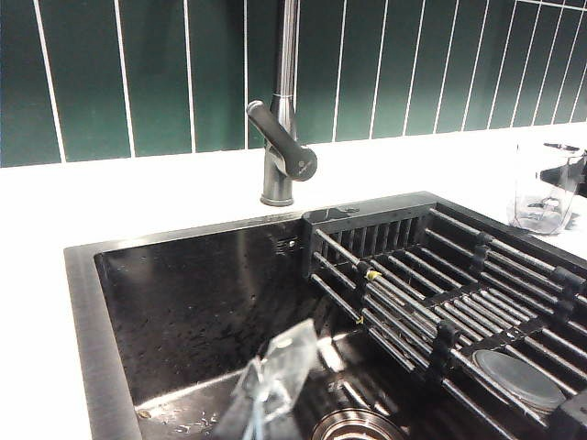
Measured from the camera, the point at [38, 73] is 446mm away.
Measured from the camera, the farther of the point at [434, 117] and the point at [344, 325] is the point at [434, 117].
The point at [378, 355] sits deeper in the scene than the point at [73, 131], by 118mm.
Relative to the camera, the point at [82, 244] sits at a depth of 427mm.
The range from the camera to the point at [195, 169] is 564mm.
